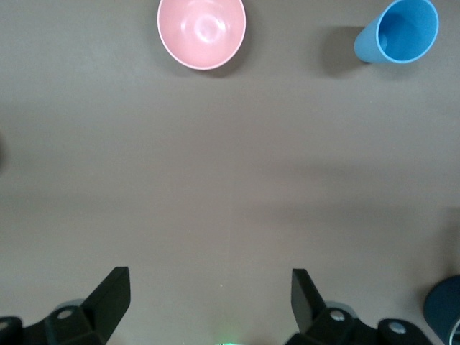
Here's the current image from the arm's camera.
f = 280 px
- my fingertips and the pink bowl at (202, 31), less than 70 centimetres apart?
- yes
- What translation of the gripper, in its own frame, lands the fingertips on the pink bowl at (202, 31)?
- left 3.5 centimetres, up 26.0 centimetres, forward 33.0 centimetres
